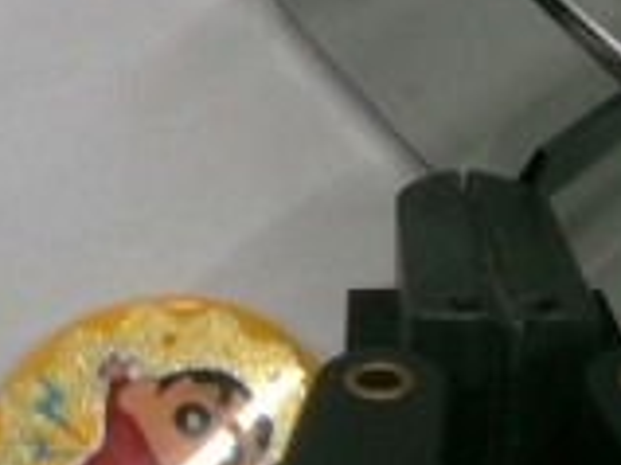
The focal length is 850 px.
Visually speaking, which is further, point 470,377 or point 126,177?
point 126,177

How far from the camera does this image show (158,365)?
10.2 centimetres

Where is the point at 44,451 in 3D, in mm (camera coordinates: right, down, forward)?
(-29, 24, 98)

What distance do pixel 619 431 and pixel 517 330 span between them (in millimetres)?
13

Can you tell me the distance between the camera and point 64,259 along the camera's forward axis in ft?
0.371

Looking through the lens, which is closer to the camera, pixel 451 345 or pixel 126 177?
pixel 451 345

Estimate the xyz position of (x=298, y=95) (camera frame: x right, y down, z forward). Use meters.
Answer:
(-0.001, -0.020, 0.125)

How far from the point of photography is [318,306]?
0.111 meters

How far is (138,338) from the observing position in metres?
0.103

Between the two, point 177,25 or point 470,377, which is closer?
point 470,377

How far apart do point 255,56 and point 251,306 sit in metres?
0.040

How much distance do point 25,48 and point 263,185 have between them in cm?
4.2

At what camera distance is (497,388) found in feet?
0.235

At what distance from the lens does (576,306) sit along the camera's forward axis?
70 mm

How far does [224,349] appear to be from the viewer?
0.338ft

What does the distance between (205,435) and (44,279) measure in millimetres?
31

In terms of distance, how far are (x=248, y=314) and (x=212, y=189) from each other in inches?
0.83

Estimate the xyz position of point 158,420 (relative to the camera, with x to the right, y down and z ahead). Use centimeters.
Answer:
(-1.7, 2.1, 9.9)

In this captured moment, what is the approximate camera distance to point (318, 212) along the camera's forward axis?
117 mm

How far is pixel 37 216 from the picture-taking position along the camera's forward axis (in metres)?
0.115

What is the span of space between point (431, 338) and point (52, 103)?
74mm
